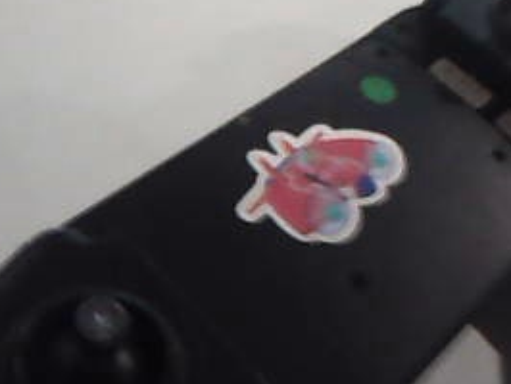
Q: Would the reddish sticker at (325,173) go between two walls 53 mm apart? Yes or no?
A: yes
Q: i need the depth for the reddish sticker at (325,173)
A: around 227 mm
